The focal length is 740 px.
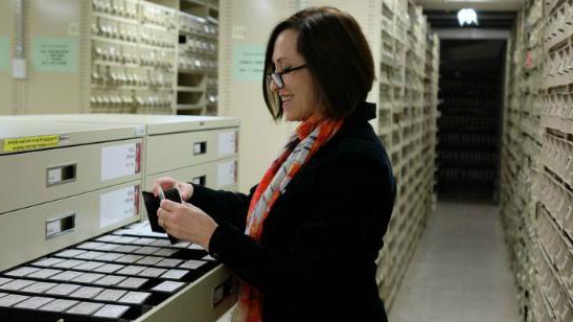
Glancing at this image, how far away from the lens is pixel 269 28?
512cm

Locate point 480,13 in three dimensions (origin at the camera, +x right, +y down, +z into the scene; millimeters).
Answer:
(3430, -2617, 13101)

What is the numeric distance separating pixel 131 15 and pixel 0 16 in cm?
141

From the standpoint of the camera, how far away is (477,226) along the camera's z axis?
38.2 feet

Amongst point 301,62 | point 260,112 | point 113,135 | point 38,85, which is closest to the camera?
point 301,62

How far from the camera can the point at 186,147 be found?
325cm

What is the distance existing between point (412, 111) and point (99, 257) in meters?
7.13

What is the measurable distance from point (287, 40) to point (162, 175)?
122cm

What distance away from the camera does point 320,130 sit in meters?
1.93

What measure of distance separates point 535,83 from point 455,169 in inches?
432

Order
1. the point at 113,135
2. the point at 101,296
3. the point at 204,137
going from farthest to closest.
the point at 204,137, the point at 113,135, the point at 101,296

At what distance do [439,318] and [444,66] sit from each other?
1168 centimetres

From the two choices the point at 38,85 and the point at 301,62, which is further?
the point at 38,85

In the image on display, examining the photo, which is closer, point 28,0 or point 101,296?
point 101,296

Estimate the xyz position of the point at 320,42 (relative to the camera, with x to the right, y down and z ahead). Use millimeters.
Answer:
(87, -302, 1884)

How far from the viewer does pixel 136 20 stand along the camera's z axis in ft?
24.0

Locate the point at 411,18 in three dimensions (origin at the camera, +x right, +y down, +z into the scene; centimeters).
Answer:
(144, -164, 852)

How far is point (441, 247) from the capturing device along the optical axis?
9847 millimetres

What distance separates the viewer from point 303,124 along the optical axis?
200cm

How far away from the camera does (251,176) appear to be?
5.19 m

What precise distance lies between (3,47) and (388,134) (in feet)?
10.6

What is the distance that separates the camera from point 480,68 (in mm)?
17413

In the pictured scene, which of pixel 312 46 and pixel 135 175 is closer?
pixel 312 46
